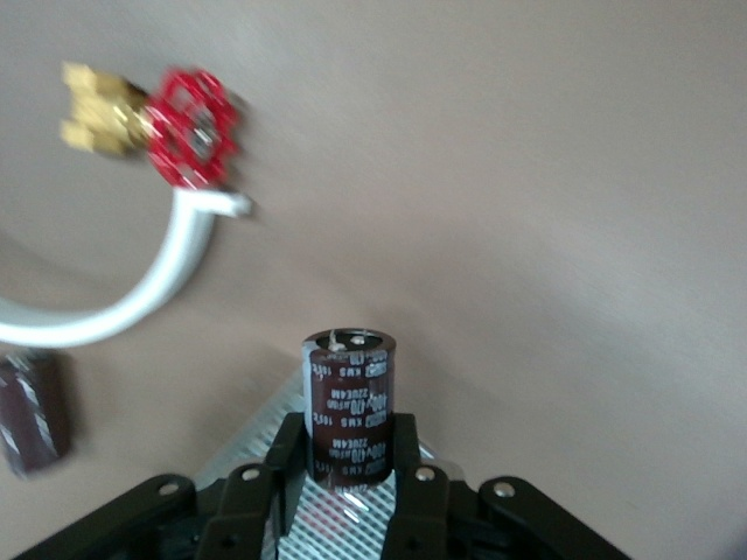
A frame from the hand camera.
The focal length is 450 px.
- Which side of the frame, left or right, would you cut away to lose the red-handled valve while keeping the dark brown electrolytic capacitor?
- left
- If the red-handled valve and the dark brown electrolytic capacitor swapped places, which way would the dark brown electrolytic capacitor have to move across the image, left or right?
- left
